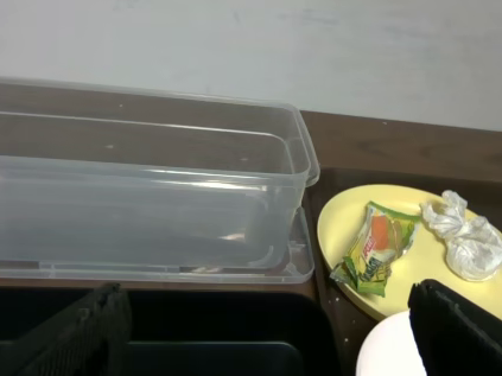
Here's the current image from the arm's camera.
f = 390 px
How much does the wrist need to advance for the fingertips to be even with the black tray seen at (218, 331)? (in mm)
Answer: 110
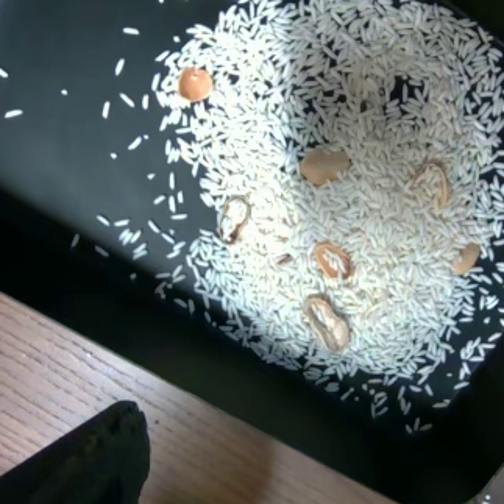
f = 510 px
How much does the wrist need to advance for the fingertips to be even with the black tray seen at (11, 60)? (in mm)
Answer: 132
